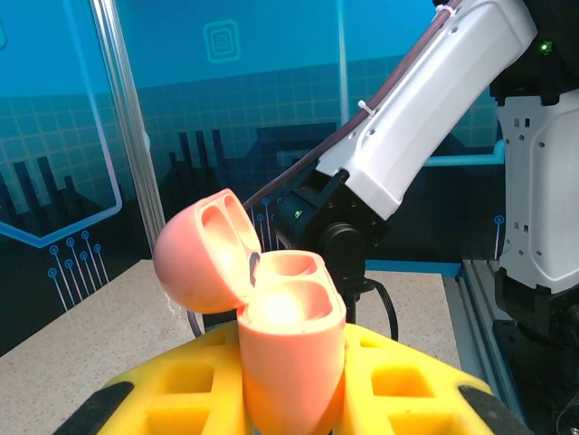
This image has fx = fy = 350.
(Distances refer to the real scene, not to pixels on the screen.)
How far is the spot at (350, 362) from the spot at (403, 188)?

It comes to 210mm.

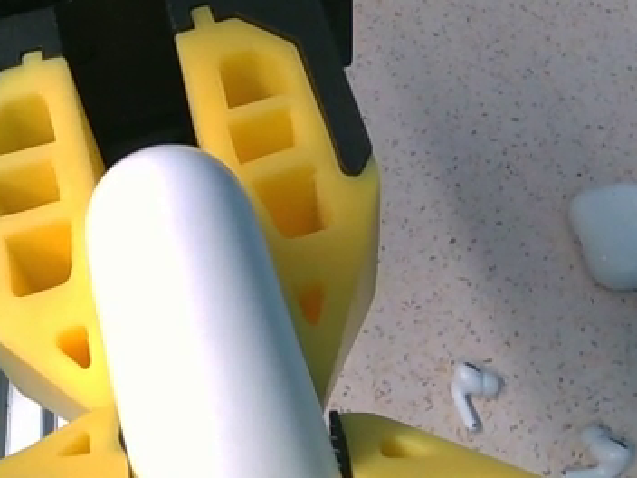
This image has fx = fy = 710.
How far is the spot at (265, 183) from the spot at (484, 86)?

It comes to 397mm.

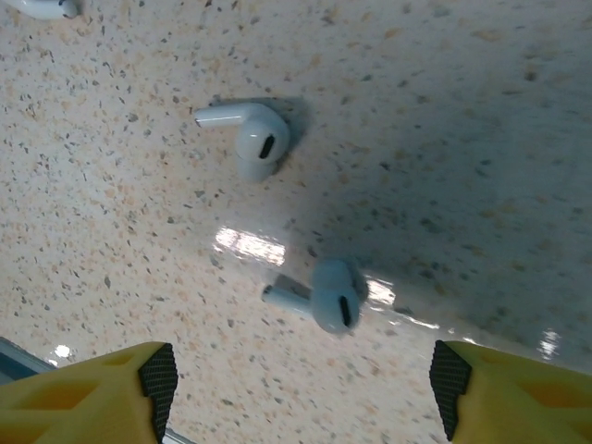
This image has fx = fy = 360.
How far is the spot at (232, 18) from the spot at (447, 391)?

It comes to 119mm.

